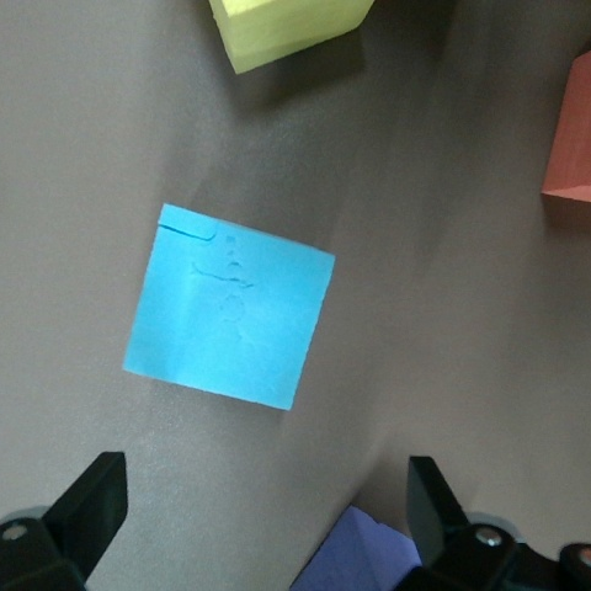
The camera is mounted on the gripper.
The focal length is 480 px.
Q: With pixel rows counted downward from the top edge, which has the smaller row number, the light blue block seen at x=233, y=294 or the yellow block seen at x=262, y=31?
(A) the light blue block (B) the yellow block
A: (B)
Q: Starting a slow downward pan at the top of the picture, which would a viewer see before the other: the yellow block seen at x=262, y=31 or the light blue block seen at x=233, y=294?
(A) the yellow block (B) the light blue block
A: (A)
